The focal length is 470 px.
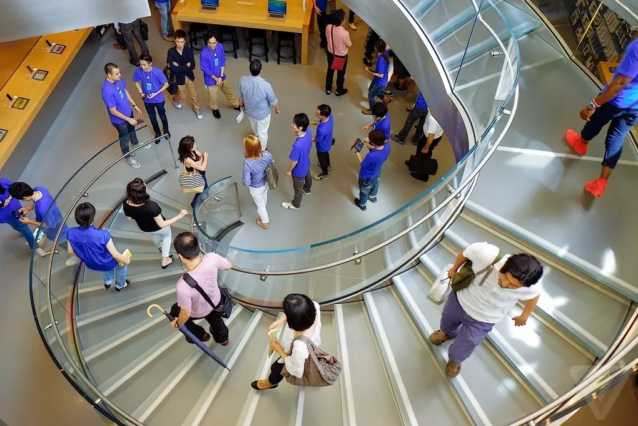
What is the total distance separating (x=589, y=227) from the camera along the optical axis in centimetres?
433

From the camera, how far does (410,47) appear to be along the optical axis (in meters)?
5.96

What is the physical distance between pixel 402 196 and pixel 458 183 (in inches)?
91.6

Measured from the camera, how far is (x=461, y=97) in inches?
205

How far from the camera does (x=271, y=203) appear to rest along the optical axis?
6.51 m

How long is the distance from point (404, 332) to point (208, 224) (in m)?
2.78

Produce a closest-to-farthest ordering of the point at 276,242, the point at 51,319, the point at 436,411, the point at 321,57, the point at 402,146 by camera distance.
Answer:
the point at 436,411 → the point at 51,319 → the point at 276,242 → the point at 402,146 → the point at 321,57

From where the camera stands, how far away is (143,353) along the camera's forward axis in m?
4.77

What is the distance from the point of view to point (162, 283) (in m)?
5.68

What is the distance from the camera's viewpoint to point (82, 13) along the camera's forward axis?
5.43 meters

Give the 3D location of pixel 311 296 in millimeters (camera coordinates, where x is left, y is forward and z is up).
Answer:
(85, 5129, -904)

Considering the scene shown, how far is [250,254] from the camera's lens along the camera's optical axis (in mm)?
4578

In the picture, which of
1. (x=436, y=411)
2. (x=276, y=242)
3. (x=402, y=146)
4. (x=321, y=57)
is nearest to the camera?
(x=436, y=411)

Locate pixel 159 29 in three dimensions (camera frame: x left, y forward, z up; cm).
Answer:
(306, 905, 353)

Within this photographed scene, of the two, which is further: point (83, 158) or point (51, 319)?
point (83, 158)

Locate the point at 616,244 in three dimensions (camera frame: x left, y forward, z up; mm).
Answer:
(-2614, 4133, -278)

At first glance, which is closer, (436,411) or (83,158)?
(436,411)

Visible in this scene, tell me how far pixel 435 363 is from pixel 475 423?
59 cm

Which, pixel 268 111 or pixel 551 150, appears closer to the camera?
pixel 551 150

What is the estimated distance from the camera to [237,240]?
609cm

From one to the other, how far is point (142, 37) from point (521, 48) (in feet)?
20.0

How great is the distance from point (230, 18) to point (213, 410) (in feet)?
21.2

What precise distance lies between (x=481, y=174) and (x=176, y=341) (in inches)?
144
